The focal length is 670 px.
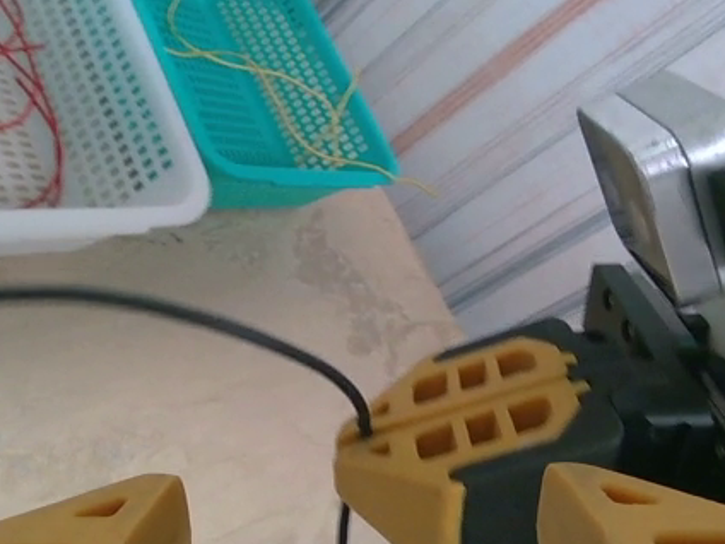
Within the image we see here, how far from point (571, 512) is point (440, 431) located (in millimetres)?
87

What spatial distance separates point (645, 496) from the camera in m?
0.080

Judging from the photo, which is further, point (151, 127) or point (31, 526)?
point (151, 127)

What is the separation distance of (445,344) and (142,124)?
1.463 feet

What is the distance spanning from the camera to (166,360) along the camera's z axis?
48.3 centimetres

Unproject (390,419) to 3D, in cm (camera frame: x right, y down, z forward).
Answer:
(0.7, 3.9, 17.6)

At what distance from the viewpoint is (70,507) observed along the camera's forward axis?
0.080 metres

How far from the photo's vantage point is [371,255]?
2.482 feet

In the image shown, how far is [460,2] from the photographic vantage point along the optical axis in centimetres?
84.8

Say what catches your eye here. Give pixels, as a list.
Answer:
- black cable (154, 308)

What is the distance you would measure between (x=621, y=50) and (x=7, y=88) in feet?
2.070

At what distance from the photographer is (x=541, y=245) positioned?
828 millimetres

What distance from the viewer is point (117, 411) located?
1.421 feet

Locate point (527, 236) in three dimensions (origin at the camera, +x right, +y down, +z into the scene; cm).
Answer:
(20.6, -4.4, 83.6)

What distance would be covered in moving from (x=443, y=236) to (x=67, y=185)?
0.530 metres

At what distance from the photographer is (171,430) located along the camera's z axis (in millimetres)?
456

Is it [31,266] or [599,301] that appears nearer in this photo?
[599,301]
